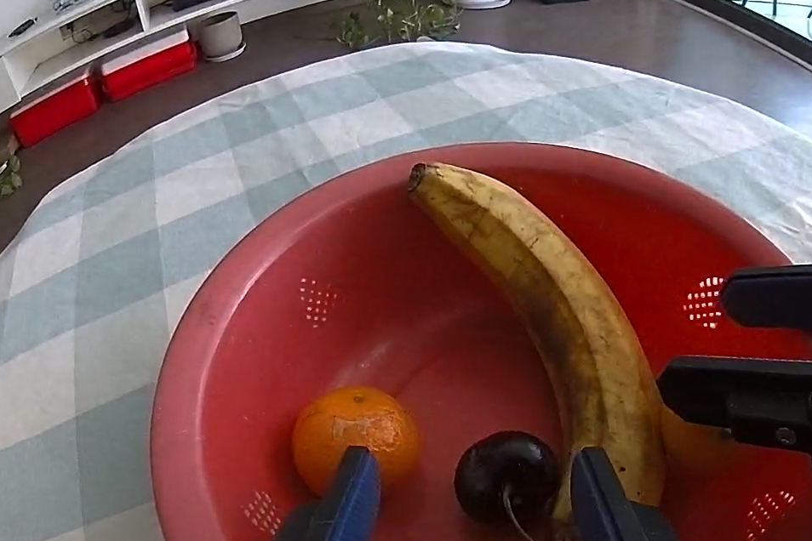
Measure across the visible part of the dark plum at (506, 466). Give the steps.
Actual span ≈ 2.7 cm
Edge pixels: (506, 430), (506, 522)
Span in the image = 522 − 430 = 92 px
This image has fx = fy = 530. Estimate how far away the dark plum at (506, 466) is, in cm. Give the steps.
Depth = focal length × actual span / span in the image = 530 × 2.7 / 92 = 15.6 cm
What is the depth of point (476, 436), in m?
0.173
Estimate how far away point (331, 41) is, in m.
1.560
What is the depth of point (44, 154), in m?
1.240
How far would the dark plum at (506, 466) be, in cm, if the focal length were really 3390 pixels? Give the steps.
Depth = focal length × actual span / span in the image = 3390 × 2.7 / 92 = 99.5 cm
